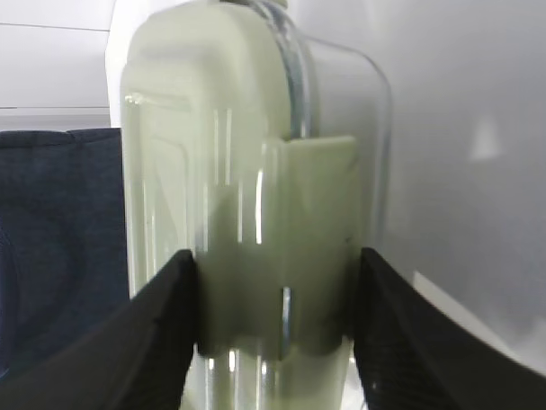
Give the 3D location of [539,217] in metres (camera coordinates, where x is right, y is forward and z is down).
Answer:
(0.055, 0.091, 0.002)

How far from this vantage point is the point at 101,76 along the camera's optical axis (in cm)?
85.4

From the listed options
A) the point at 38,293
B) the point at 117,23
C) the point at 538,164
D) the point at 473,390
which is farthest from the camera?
the point at 117,23

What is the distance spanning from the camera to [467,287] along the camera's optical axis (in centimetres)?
11.1

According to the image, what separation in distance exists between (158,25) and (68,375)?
0.093 meters

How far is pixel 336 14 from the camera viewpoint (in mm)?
146

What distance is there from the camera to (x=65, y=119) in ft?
3.311

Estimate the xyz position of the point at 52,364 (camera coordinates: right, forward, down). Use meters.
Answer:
(-0.035, 0.072, 0.025)

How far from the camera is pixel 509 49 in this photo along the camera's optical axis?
9.2 cm

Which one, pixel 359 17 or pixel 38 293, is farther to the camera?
pixel 38 293

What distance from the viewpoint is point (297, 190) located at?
0.090 metres

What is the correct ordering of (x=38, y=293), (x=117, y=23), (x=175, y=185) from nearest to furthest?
(x=175, y=185), (x=38, y=293), (x=117, y=23)

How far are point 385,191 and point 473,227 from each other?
0.104 feet

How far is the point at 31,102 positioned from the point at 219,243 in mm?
986

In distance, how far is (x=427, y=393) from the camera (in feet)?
0.232

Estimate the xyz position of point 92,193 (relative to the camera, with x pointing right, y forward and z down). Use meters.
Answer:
(-0.146, 0.361, -0.009)

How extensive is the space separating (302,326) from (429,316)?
0.028 meters

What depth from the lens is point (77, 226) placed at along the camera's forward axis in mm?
352

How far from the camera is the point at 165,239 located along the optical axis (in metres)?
0.134

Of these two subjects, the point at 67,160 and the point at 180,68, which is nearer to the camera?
the point at 180,68

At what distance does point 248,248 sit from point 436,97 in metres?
0.062

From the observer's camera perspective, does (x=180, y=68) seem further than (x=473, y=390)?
Yes
